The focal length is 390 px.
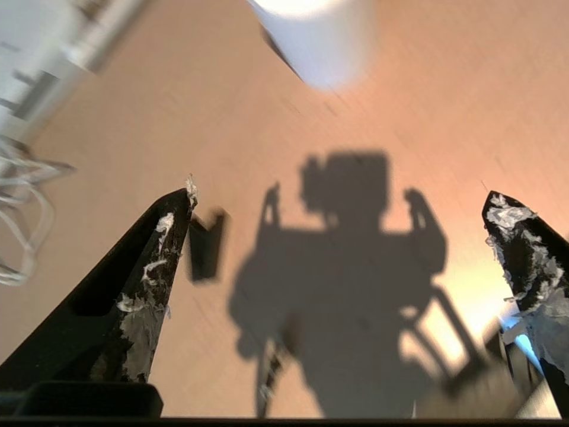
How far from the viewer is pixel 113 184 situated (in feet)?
1.273

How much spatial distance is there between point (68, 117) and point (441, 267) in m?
0.395

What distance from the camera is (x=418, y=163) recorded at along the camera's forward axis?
0.291 meters

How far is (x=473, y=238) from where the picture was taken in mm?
270

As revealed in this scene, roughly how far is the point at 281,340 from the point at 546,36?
0.997 ft

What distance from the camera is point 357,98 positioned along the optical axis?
12.47 inches

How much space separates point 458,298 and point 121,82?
0.371 meters

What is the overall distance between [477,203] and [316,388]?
0.187 metres

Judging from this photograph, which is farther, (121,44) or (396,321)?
(121,44)

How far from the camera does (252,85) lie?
0.350m

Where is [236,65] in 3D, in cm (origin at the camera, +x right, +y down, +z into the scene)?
(-4.3, -13.6, 35.8)

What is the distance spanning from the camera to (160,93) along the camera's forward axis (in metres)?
0.381

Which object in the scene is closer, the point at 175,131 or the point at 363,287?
the point at 363,287

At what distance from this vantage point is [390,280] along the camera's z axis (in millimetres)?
290

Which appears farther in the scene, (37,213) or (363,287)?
(37,213)

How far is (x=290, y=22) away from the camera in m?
0.250

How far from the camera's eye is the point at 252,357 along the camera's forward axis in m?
0.323

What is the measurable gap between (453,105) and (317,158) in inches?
4.45

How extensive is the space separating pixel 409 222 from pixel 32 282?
1.246ft

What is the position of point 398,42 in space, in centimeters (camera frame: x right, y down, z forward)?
(9.3, -13.8, 30.7)

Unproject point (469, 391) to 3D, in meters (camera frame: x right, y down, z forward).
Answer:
(0.131, 0.126, 0.262)
